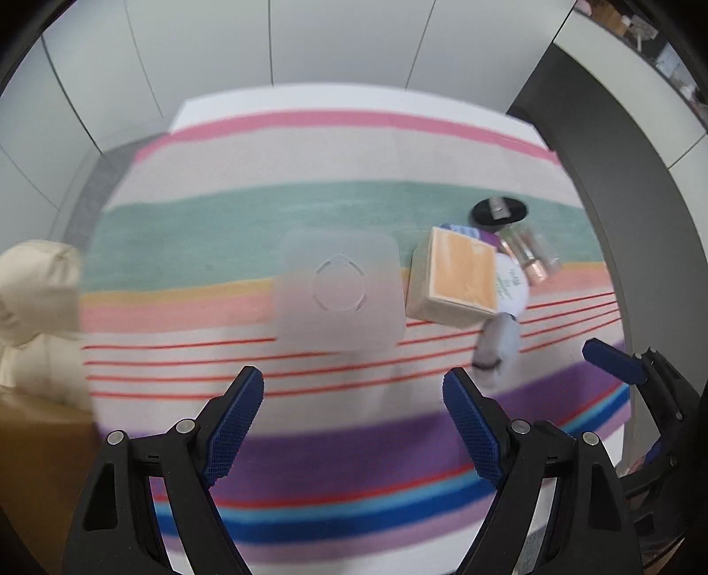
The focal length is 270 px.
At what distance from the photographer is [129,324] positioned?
0.16m

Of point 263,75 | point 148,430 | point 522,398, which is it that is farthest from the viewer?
point 263,75

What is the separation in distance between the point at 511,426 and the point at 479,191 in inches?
9.63

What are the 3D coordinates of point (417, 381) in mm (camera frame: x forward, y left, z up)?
(182, -46, -58)

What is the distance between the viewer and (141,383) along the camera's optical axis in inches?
5.93

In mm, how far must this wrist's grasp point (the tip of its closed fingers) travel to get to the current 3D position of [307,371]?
55

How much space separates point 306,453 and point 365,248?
14.3 cm

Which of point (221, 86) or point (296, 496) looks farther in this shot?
point (221, 86)

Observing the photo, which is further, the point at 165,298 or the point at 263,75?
the point at 263,75

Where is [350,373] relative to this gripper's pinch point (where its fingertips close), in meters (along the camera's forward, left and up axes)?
(0.048, 0.001, -0.015)

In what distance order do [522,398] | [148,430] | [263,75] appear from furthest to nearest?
[263,75] > [522,398] > [148,430]

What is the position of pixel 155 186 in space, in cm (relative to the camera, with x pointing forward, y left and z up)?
(19.7, 19.1, 10.9)

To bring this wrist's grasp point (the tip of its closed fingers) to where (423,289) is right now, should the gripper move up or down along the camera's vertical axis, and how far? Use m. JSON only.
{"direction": "up", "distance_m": 0.041}

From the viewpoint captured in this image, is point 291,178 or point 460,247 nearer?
point 460,247

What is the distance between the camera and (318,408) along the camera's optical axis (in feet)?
0.56

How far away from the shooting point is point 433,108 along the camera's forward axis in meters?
0.28

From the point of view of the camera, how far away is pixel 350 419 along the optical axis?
17.0 cm

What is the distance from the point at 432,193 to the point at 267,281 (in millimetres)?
167

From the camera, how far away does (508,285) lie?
19.7cm

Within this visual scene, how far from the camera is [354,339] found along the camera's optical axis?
0.563ft

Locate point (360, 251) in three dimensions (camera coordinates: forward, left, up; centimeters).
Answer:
(17.6, -0.5, 3.1)

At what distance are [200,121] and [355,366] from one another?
31.6 cm

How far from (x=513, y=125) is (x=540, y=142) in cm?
5.6

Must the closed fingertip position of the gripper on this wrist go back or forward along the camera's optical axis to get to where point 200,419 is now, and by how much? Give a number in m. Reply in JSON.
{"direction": "back", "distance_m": 0.056}

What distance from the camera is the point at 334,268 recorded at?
0.562 feet

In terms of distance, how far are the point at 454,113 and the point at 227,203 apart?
12.14 inches

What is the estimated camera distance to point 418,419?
17.5 cm
